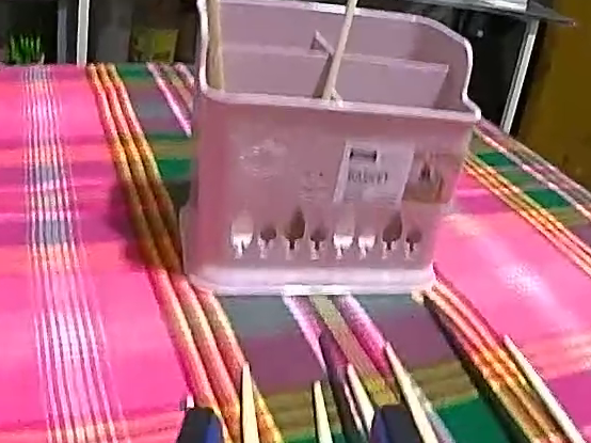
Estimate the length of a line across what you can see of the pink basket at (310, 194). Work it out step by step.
True size: about 14.2 cm
Opposite edges: (195, 142), (463, 162)
Apparent size = sqrt((463 - 195)^2 + (162 - 142)^2) = 269 px
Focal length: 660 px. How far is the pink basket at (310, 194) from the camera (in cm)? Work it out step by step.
Distance from the camera = focal length * true size / apparent size = 660 * 14.2 / 269 = 34.8 cm
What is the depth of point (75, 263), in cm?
35.5
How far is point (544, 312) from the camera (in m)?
0.383
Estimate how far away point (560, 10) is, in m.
1.469
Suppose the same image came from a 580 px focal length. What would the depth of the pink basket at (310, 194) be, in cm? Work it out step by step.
Distance from the camera = focal length * true size / apparent size = 580 * 14.2 / 269 = 30.6 cm
